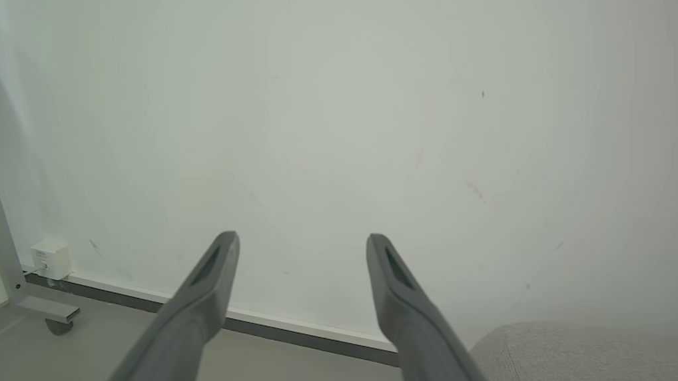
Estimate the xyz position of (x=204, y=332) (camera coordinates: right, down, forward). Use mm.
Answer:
(-34, 36, 77)

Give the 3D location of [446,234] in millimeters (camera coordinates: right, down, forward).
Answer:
(202, 84, 633)

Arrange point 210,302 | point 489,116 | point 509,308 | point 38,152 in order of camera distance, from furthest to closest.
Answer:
point 38,152
point 509,308
point 489,116
point 210,302

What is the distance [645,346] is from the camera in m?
0.353

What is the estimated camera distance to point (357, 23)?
56.1 cm

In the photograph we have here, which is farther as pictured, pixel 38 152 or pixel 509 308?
pixel 38 152

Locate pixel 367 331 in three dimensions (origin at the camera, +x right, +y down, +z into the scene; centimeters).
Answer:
(6.6, 32.2, 72.5)

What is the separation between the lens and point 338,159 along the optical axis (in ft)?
2.057

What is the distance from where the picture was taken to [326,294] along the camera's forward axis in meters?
0.715

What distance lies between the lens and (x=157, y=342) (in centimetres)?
6.3

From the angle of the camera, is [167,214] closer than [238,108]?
No

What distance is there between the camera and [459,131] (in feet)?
1.903

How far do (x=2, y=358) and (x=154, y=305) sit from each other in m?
0.341

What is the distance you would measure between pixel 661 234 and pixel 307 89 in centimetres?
65.2

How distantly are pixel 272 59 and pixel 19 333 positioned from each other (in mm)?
899

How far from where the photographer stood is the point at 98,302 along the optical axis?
2.714 feet

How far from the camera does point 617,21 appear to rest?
505 millimetres

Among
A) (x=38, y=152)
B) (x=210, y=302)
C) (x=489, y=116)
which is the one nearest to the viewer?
(x=210, y=302)

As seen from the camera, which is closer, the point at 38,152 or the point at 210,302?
the point at 210,302

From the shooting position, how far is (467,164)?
1.943 feet

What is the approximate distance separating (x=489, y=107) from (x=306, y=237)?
0.407 meters

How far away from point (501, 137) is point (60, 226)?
1.060 meters

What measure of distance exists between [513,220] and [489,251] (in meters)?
0.071
